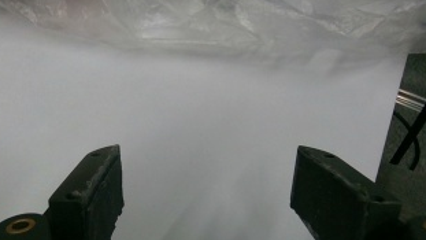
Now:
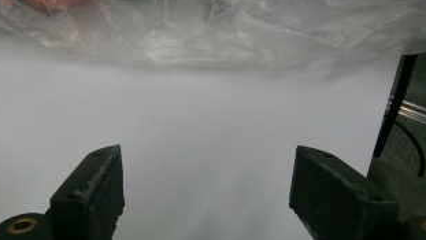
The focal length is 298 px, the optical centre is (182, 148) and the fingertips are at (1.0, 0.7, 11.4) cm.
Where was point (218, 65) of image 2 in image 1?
[216, 50]
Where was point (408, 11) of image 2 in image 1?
[421, 2]
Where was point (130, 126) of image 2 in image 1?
[128, 117]
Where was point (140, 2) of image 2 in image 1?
out of view
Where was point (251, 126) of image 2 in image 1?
[252, 119]
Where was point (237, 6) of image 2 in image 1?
out of view
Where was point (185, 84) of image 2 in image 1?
[182, 69]
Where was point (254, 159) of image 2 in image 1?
[256, 154]
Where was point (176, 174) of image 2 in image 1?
[176, 169]
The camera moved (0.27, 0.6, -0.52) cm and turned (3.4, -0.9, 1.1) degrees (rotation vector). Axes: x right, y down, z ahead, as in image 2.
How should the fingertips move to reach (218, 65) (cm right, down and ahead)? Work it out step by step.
In image 1: (216, 50)
Lens distortion: small
Corrected for the turn = (216, 50) rotated by (-3.4, 0.9, -1.1) degrees = (218, 68)
Parallax in y = 68 − 65 = 3 px, too small to triangulate
Depth ≈ 22.9 cm
Right of the camera = (x − centre x) × depth ÷ focal length = (218 − 182) × 22.9 ÷ 298 = 2.8 cm
Down from the camera = (y − centre y) × depth ÷ focal length = (65 − 148) × 22.9 ÷ 298 = -6.4 cm
From the fingertips = (right, down, depth) − fingertips = (2.8, -6.4, 22.9) − (1.0, 0.7, 11.4) = (1.8, -7.1, 11.5) cm
Would closing now pinch that exact spot? no
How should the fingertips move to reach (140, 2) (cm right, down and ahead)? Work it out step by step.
In image 1: out of view, so can't triangulate
Depth ≈ 26.0 cm
Right of the camera = (x − centre x) × depth ÷ focal length = (140 − 182) × 26.0 ÷ 298 = -3.7 cm
Down from the camera = (y − centre y) × depth ÷ focal length = (2 − 148) × 26.0 ÷ 298 = -12.7 cm
From the fingertips = (right, down, depth) − fingertips = (-3.7, -12.7, 26.0) − (1.0, 0.7, 11.4) = (-4.7, -13.4, 14.6) cm
Would closing now pinch that exact spot? no
